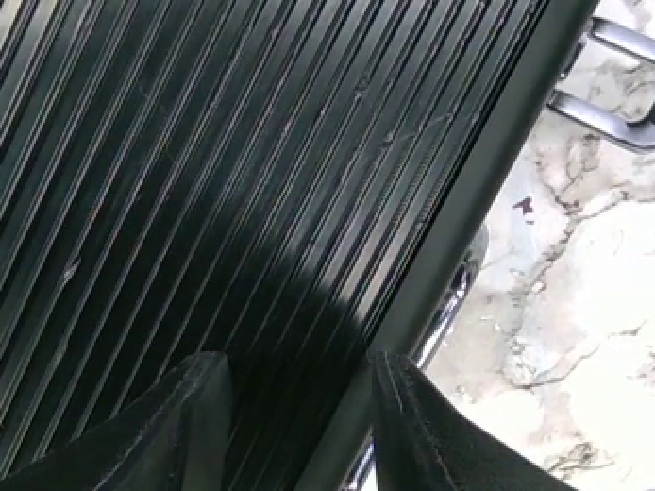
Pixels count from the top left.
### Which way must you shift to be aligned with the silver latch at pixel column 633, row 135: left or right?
Right.

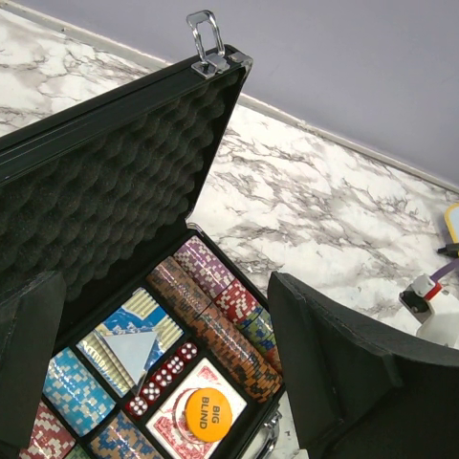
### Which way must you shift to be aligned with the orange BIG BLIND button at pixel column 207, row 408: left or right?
Right.

